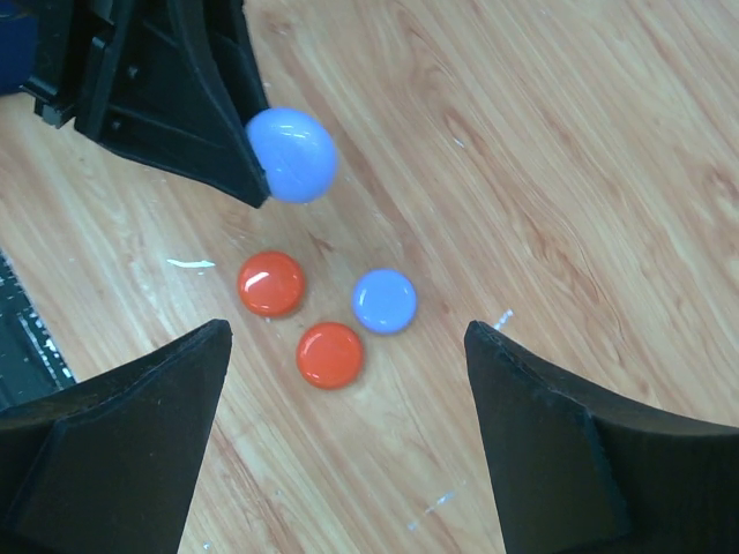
<question>Tell me how far into the scene the spot at [265, 480] sits, measured from the camera.
A. 10.7 cm
B. 15.5 cm
C. 22.4 cm
D. 32.4 cm</question>
<answer>D. 32.4 cm</answer>
<question>Distance, the spot at [480, 275] to the spot at [275, 536]?
A. 25.1 cm
B. 52.7 cm</question>
<answer>A. 25.1 cm</answer>
<question>The spot at [480, 275] is how far from the camera?
A. 20.5 cm
B. 11.3 cm
C. 37.0 cm</question>
<answer>C. 37.0 cm</answer>
<question>For the spot at [601, 507] and the spot at [624, 102], whose distance to the camera is larger?
A. the spot at [624, 102]
B. the spot at [601, 507]</question>
<answer>A. the spot at [624, 102]</answer>
